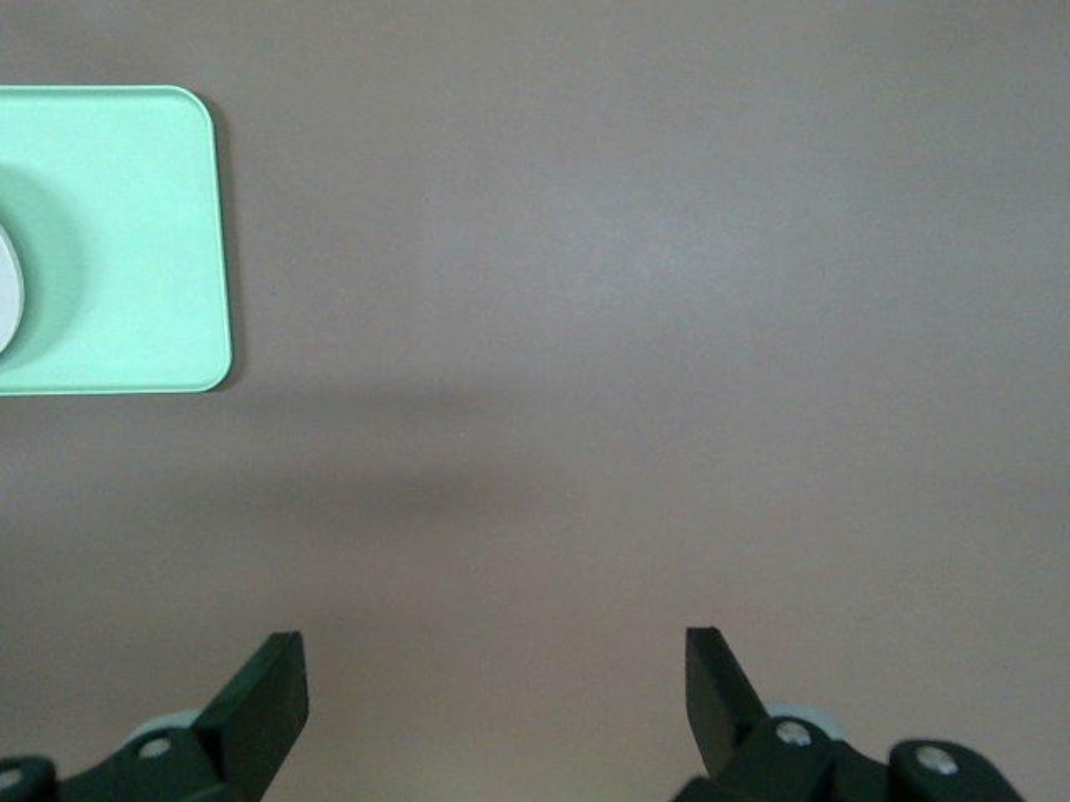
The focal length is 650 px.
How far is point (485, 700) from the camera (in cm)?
65.0
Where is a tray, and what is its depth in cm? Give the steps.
Position in the image: (109, 179)
Edge pixels: (115, 87), (115, 391)
Size in the image = 391 - 87 = 304 px
Physical size ≈ 26.8 cm
Depth = focal length · physical size / size in the image = 650 · 26.8 / 304 = 57.3 cm
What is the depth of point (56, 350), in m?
0.590
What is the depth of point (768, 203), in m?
0.579
